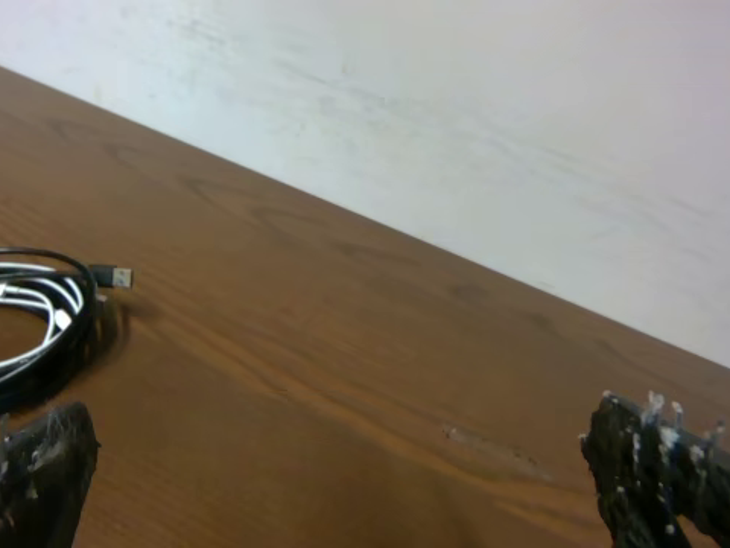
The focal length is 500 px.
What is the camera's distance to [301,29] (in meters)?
0.567

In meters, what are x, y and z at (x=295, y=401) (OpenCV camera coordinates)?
(-0.048, 0.086, 0.333)

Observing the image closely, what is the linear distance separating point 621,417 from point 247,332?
31.9 cm

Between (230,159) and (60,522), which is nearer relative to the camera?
(60,522)

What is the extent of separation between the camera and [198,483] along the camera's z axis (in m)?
0.261

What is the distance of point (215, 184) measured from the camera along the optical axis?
1.894 feet

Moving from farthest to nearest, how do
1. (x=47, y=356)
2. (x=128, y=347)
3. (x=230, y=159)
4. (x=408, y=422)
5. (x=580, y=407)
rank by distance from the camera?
1. (x=230, y=159)
2. (x=580, y=407)
3. (x=408, y=422)
4. (x=128, y=347)
5. (x=47, y=356)

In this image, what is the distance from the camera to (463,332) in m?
0.475

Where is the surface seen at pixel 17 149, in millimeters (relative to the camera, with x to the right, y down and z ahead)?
(-371, -132, 498)

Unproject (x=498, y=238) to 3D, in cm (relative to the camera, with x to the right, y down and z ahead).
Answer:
(16.0, -4.3, 61.0)

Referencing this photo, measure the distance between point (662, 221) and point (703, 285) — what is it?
0.089 m

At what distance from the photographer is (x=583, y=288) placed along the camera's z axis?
0.607 m

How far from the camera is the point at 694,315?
1.928 ft

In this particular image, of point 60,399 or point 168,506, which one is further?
point 60,399

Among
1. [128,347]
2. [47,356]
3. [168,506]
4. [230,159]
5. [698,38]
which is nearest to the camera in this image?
[168,506]

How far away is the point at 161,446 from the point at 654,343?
549mm

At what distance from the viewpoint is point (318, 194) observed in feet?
2.120

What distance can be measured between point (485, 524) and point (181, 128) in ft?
1.958

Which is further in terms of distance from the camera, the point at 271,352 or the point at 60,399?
the point at 271,352

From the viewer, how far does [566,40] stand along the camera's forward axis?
508mm

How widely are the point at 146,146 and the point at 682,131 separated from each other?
0.601 metres

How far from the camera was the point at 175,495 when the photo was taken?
0.824ft

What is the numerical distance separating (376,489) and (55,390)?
19.8cm
